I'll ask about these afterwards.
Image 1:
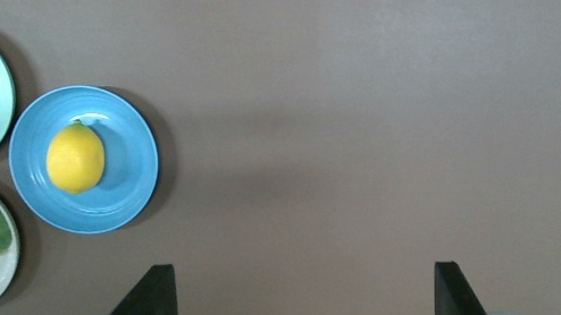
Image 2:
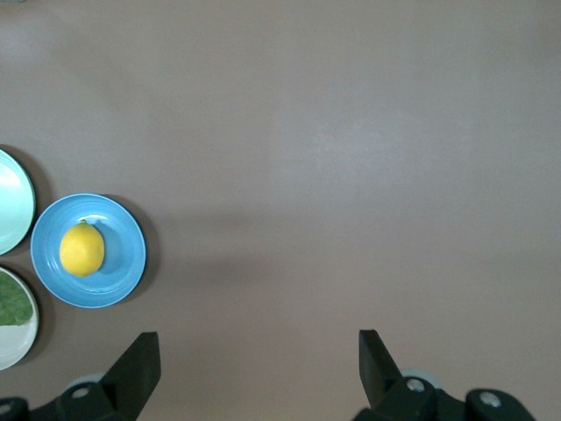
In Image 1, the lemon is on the left.
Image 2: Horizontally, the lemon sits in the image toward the left.
